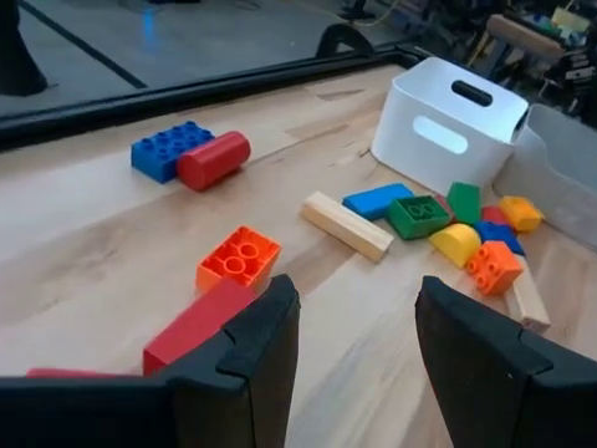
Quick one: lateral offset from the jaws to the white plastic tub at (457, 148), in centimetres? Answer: 12.7 centimetres to the right
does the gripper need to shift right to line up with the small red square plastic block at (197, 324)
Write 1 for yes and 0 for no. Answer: 0
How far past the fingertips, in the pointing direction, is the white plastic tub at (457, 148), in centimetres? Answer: 31.0 centimetres
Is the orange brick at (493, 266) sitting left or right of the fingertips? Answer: Right
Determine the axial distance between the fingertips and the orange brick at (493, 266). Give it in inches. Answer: 7.7 inches
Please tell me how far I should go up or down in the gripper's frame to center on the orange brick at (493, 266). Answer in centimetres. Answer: 8.4 centimetres down
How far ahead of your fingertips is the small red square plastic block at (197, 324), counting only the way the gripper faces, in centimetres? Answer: 7.8 centimetres
